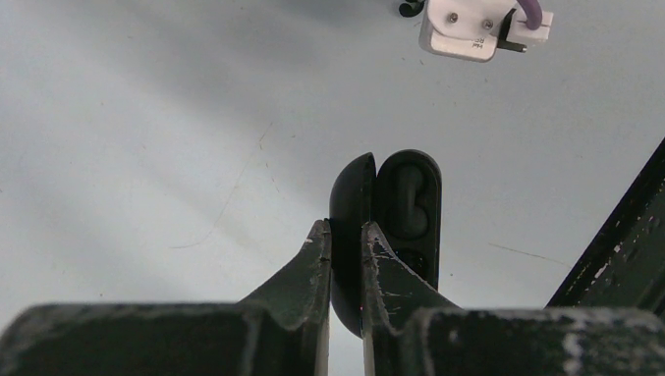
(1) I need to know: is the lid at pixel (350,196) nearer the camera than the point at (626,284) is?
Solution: yes
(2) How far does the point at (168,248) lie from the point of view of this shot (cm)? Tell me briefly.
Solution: The depth is 44 cm.
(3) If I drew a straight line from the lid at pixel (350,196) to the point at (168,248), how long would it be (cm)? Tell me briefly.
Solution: ~35 cm
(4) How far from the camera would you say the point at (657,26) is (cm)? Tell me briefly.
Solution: 36 cm from the camera.
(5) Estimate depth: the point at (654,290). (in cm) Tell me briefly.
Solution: 35 cm from the camera.
